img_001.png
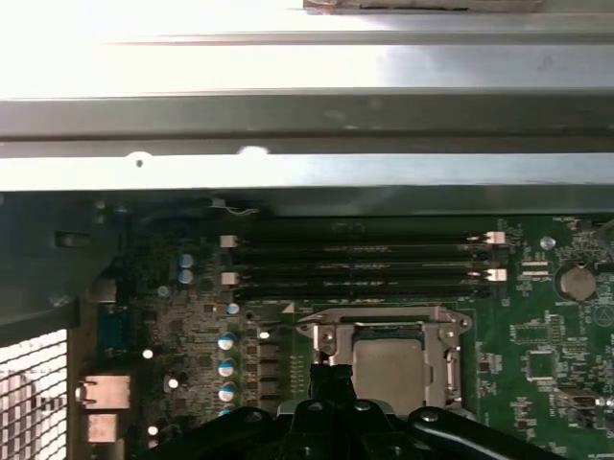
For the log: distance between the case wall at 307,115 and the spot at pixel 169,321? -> approx. 182 millimeters
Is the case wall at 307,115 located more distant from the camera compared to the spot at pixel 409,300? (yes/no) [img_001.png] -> no
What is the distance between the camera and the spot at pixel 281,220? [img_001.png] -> approx. 223 millimeters
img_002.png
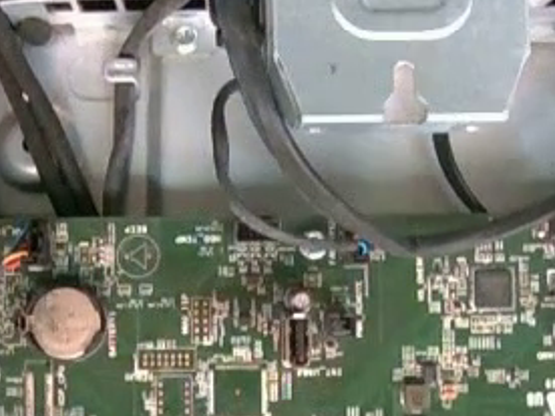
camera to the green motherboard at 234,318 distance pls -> approx. 228 millimeters
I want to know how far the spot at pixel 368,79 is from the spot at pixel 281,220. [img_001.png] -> approx. 116 millimeters
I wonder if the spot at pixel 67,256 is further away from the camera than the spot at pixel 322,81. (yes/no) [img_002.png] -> yes
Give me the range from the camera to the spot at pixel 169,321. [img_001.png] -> approx. 222 millimeters
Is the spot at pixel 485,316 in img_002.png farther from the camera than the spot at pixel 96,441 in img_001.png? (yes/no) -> yes
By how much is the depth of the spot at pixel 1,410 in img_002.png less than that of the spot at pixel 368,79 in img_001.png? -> 35 millimeters
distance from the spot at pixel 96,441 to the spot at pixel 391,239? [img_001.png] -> approx. 190 millimeters
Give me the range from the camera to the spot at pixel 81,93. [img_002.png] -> approx. 250 millimeters
